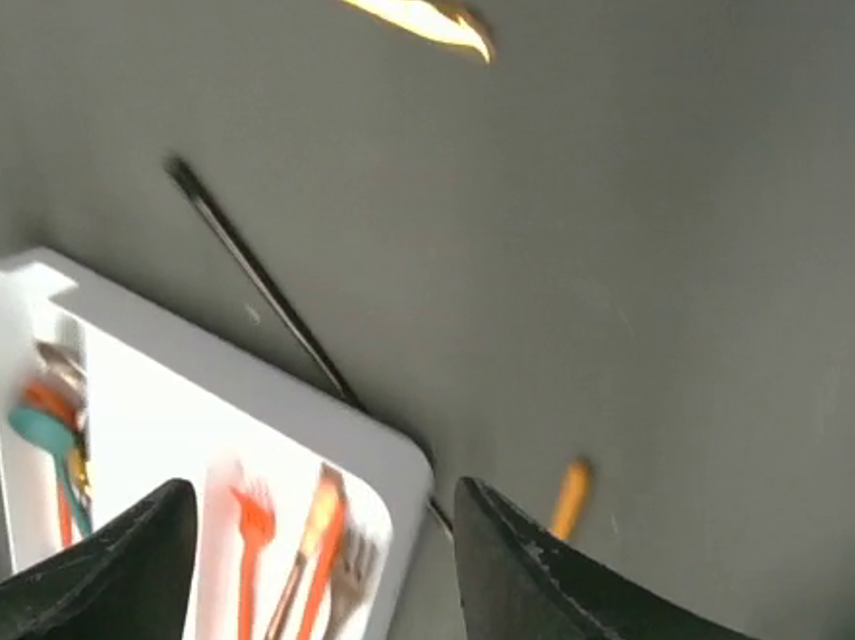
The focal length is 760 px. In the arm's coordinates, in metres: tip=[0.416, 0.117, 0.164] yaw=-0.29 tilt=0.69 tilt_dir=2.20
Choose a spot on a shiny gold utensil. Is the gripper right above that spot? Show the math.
Shiny gold utensil: at (443, 22)
Spot straight below the gripper: (568, 282)
Offset right in the image ≈ -0.052 m
Offset up in the image ≈ 0.080 m
Image right, in the arm's axes = (cos(yaw), sin(yaw)) = (cos(-0.29), sin(-0.29)) = (0.958, -0.286)
Image up, in the arm's axes = (-sin(yaw), cos(yaw)) = (0.286, 0.958)
Move = offset right × image right + offset up × image up = -0.052 × (0.958, -0.286) + 0.080 × (0.286, 0.958) = (-0.027, 0.092) m
New position = tip + move = (0.416, 0.117) + (-0.027, 0.092) = (0.389, 0.209) m
Distance to move = √((-0.027)² + 0.092²) = 0.096 m
Lined up (within 0.02 m)? 0.096 ≥ 0.02, so no
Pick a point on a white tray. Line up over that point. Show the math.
White tray: at (184, 405)
Spot straight below the gripper: (568, 282)
Offset right in the image ≈ -0.188 m
Offset up in the image ≈ -0.103 m
Image right, in the arm's axes = (cos(yaw), sin(yaw)) = (cos(-0.29), sin(-0.29)) = (0.958, -0.286)
Image up, in the arm's axes = (-sin(yaw), cos(yaw)) = (0.286, 0.958)
Move = offset right × image right + offset up × image up = -0.188 × (0.958, -0.286) + (-0.103) × (0.286, 0.958) = (-0.210, -0.045) m
New position = tip + move = (0.416, 0.117) + (-0.210, -0.045) = (0.206, 0.072) m
Distance to move = √((-0.210)² + (-0.045)²) = 0.215 m
Lined up to begin with (within 0.02 m)? 0.215 ≥ 0.02, so no
